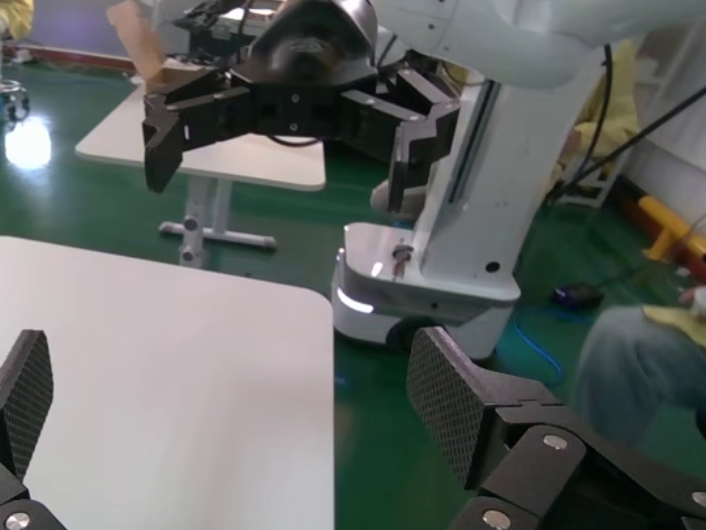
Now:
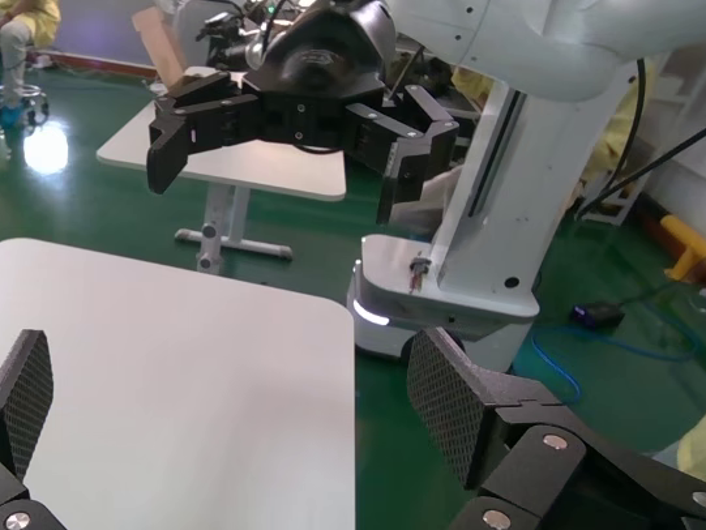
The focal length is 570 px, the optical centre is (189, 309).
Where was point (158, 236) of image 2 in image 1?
[141, 230]
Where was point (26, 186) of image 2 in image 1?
[9, 182]
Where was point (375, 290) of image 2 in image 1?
[359, 278]
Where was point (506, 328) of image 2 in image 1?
[488, 312]
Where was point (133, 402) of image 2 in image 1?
[113, 397]
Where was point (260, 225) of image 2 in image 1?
[244, 216]
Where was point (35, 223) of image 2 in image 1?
[17, 220]
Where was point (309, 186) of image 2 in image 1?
[290, 176]
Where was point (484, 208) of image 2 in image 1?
[464, 193]
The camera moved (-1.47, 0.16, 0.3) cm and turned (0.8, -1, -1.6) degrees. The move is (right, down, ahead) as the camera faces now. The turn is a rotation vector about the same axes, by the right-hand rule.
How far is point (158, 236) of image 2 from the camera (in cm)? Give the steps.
Same point in image 1: (141, 230)
Lens distortion: small
With the camera's turn undone = (141, 230) rotated by (-0.8, 1, 1.6) degrees = (153, 237)
Disparity in x = 153 - 158 = -5 px, too small to triangulate
Depth by eye ~ 260.3 cm
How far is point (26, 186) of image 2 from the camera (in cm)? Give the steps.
Same point in image 1: (9, 182)
Lens distortion: small
With the camera's turn undone = (9, 182) rotated by (-0.8, 1, 1.6) degrees = (24, 186)
Disparity in x = 24 - 26 = -2 px, too small to triangulate
Depth by eye ~ 295.8 cm
